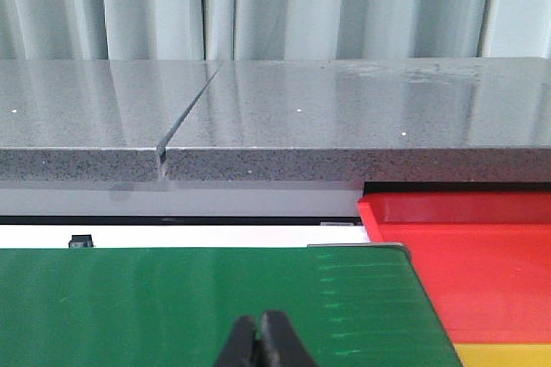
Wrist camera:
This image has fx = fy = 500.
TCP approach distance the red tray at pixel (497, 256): 36 centimeters.
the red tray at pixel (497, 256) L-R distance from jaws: Right 23 centimeters.
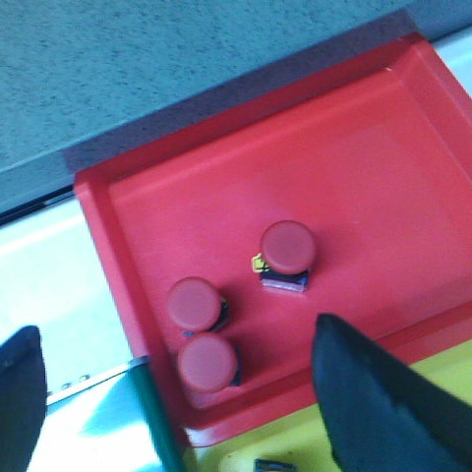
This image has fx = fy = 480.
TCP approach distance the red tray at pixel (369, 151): 32 centimeters.
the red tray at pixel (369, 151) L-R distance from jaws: Right 16 centimeters.
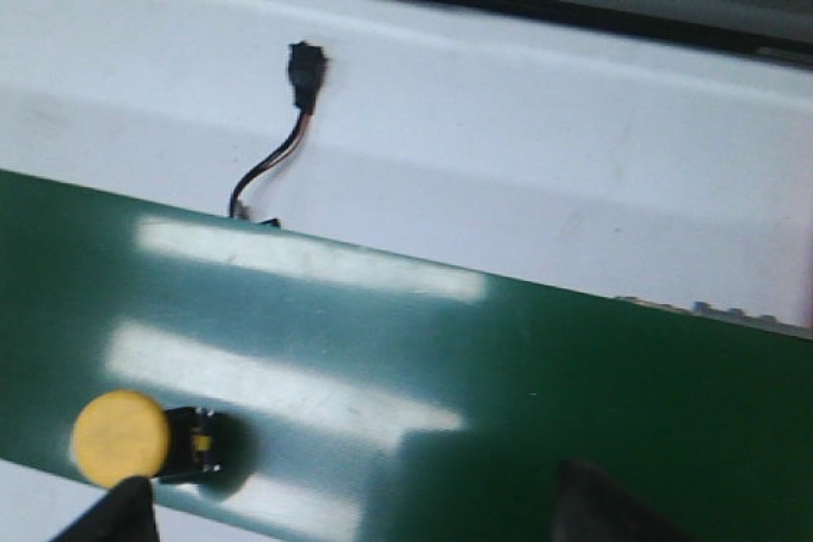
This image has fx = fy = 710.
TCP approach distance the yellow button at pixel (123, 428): 15 centimeters.
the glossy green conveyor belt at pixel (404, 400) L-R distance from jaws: Right 2 centimeters.
